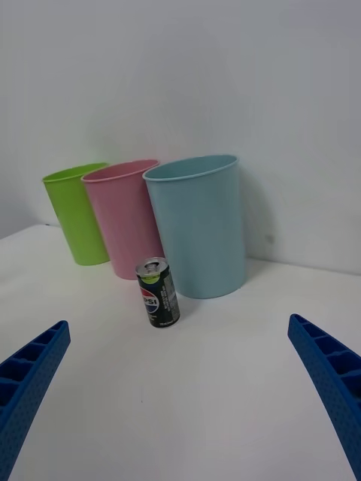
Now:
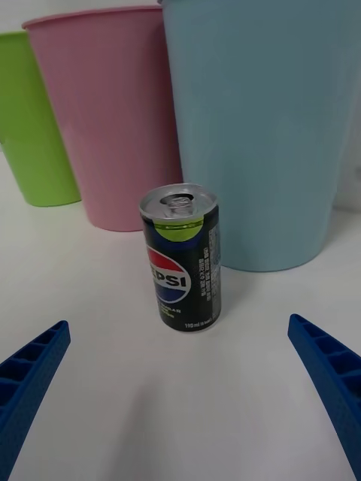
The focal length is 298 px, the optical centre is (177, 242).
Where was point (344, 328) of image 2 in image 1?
[235, 322]
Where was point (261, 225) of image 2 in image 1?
[200, 274]
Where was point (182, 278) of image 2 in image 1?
[154, 300]
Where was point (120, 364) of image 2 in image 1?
[129, 342]
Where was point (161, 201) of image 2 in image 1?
[145, 266]
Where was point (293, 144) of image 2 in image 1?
[206, 236]
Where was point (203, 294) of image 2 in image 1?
[165, 307]
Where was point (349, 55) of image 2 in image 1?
[223, 199]
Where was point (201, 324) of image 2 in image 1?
[167, 323]
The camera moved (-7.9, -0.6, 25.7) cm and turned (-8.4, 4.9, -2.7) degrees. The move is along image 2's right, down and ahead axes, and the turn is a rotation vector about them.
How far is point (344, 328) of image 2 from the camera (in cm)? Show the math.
Same point in image 1: (235, 322)
Lens distortion: small
With the camera's turn undone = (235, 322) rotated by (8.4, -4.9, 2.7) degrees = (205, 278)
Parallax in x = 205 - 344 = -139 px
Pixels from centre = 205 - 177 = 28 px
Depth = (focal length * move right - pixels from centre * move ahead) / parallax = (298 * (-7.9) - 28 * 25.7) / (-139) = (-2354.2 - 719.6) / (-139) = -3073.8 / (-139) = 22.1 cm
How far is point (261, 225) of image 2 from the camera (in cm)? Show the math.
Same point in image 1: (200, 274)
Lens distortion: small
With the camera's turn undone = (200, 274) rotated by (8.4, -4.9, 2.7) degrees = (174, 231)
Parallax in x = 174 - 261 = -87 px
Pixels from centre = 174 - 177 = -3 px
Depth = (focal length * move right - pixels from centre * move ahead) / parallax = (298 * (-7.9) - (-3) * 25.7) / (-87) = (-2354.2 - (-77.1)) / (-87) = -2277.1 / (-87) = 26.2 cm
